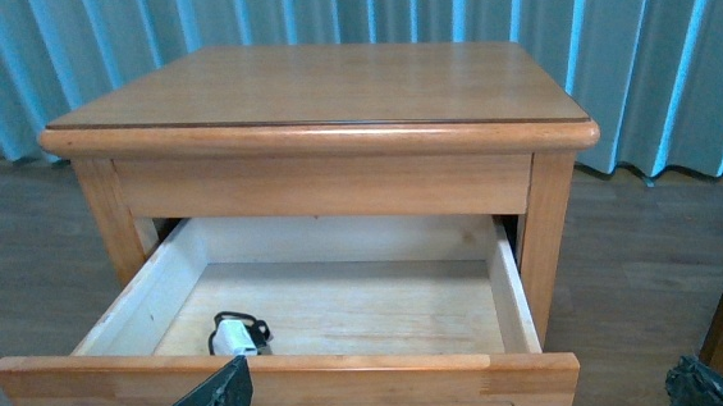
Q: Hey, is the drawer at pixel (407, 366) within 10 centimetres of your fingertips right now? Yes or no?
A: no
